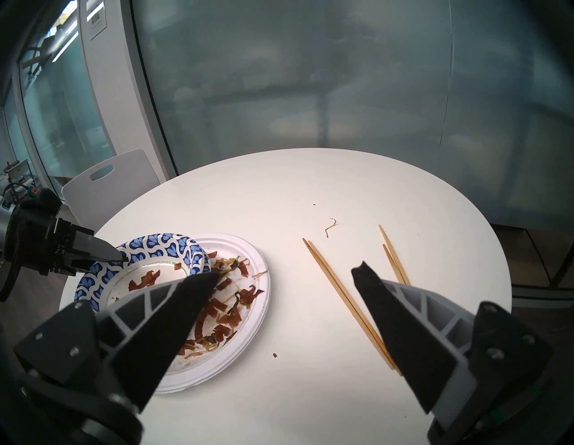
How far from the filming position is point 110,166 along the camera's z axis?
930mm

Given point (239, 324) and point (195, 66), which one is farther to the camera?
point (195, 66)

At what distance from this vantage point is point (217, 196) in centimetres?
58.4

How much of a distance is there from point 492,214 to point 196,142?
55.81 inches

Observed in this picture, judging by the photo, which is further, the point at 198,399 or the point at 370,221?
the point at 370,221

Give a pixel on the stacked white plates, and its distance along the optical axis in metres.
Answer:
(248, 338), 0.233 metres

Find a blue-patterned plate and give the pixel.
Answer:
[149,245]

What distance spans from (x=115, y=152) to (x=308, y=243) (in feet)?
5.372

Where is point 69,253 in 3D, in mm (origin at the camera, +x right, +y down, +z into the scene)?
(-272, 45, 229)

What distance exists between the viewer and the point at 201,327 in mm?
269

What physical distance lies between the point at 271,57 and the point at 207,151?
1.903 feet

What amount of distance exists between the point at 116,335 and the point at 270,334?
228mm

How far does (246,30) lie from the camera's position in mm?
740

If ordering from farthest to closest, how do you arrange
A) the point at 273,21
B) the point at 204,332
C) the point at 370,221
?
the point at 273,21 → the point at 370,221 → the point at 204,332

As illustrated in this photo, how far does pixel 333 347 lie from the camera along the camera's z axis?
237mm

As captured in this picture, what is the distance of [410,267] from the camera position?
0.316 meters

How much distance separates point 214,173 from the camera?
72.7cm

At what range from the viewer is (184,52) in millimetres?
868

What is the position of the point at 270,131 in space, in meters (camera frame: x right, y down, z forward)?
(-0.058, -0.382, 0.954)
